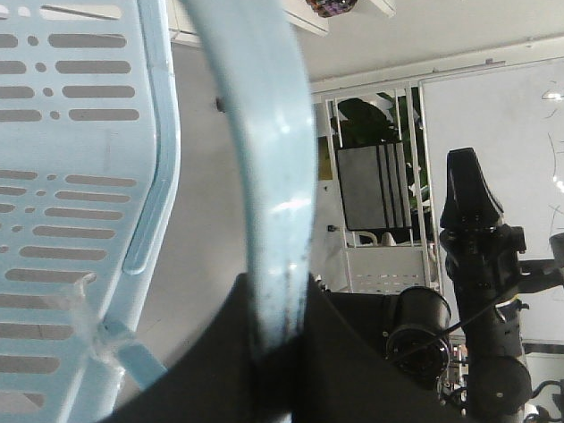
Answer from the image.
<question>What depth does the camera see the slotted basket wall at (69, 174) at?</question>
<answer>The z-distance from the camera to the slotted basket wall at (69, 174) is 28.8 centimetres.</answer>
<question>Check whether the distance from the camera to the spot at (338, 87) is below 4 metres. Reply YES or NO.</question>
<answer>YES</answer>
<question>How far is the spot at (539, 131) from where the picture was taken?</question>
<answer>The z-distance from the camera to the spot at (539, 131) is 174.4 centimetres.</answer>
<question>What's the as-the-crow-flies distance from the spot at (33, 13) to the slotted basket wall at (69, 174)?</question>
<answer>As the crow flies, the spot at (33, 13) to the slotted basket wall at (69, 174) is 10.0 centimetres.</answer>
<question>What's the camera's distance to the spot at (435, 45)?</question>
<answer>The range from the camera to the spot at (435, 45) is 209.6 centimetres.</answer>
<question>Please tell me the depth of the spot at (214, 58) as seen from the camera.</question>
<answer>The spot at (214, 58) sits 7.3 centimetres from the camera.</answer>
